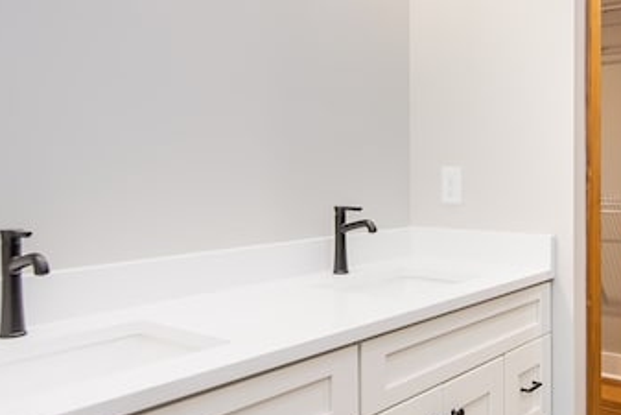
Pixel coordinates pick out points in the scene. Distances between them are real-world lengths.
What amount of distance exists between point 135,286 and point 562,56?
53.8 inches

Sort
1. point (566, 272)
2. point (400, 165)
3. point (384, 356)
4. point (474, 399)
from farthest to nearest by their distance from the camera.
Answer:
point (400, 165), point (566, 272), point (474, 399), point (384, 356)

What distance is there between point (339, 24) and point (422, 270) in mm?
826

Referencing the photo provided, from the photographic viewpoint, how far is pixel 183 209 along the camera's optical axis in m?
1.67

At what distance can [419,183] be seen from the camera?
7.50 feet

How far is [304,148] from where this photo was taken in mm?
1953

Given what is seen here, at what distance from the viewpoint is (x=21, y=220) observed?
142cm

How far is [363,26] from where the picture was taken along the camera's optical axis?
211 centimetres

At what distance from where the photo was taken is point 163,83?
162 cm

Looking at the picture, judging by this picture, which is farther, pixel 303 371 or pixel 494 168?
pixel 494 168

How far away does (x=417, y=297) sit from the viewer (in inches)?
61.3

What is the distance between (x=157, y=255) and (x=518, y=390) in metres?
1.04

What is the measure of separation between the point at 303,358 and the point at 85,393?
0.38 metres

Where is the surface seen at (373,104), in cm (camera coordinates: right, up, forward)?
(22, 35, 216)

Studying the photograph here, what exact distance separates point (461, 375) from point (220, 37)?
1.06m

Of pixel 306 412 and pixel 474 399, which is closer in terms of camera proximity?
pixel 306 412

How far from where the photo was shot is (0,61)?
1.39m

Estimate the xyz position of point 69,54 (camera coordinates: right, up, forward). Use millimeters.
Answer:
(-512, 332, 1477)

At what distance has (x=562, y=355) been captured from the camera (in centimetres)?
192

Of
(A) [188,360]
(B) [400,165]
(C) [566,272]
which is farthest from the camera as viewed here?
(B) [400,165]

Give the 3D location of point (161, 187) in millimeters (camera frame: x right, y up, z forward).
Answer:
(-352, 51, 1631)

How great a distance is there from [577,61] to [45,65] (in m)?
1.44
